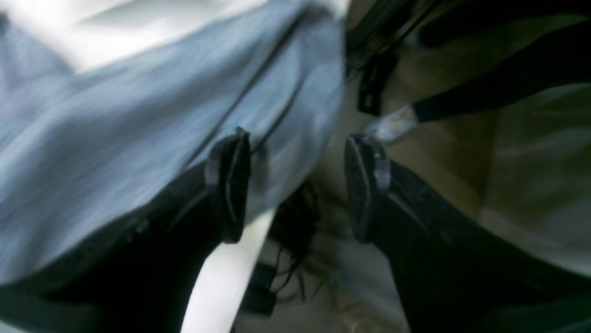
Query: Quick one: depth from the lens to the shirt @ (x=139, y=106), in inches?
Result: 6.5 inches
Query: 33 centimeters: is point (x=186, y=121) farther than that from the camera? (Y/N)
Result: N
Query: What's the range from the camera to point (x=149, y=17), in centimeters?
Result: 18.1 centimeters
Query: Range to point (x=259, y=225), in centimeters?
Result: 19.0 centimeters
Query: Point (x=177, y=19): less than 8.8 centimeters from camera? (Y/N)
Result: N
